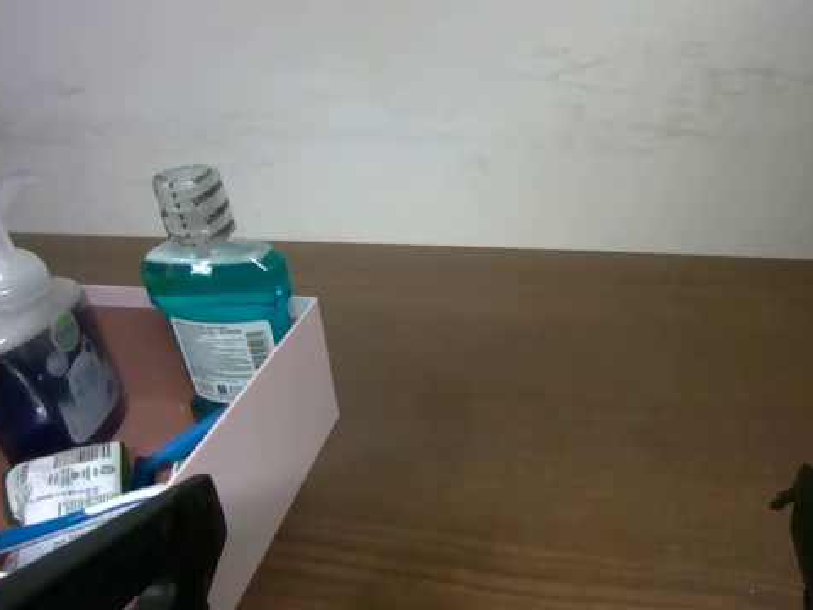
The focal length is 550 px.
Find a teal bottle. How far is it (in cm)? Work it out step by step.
Position in the image: (217, 282)
Edge pixels: (156, 305), (282, 256)
Size in pixels = √((282 − 156)² + (305 − 256)²) = 135 px
Actual size ≈ 7.3 cm
Distance = focal length × actual size / size in pixels = 550 × 7.3 / 135 = 29.7 cm
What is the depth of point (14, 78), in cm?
60.7
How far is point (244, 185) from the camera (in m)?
0.634
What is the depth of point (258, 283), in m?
0.284
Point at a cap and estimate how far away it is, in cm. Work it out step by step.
Position in the image: (192, 197)
Edge pixels: (183, 166), (204, 242)
Size in pixels = √((204 − 183)² + (242 − 166)²) = 79 px
Actual size ≈ 3.8 cm
Distance = focal length × actual size / size in pixels = 550 × 3.8 / 79 = 26.5 cm
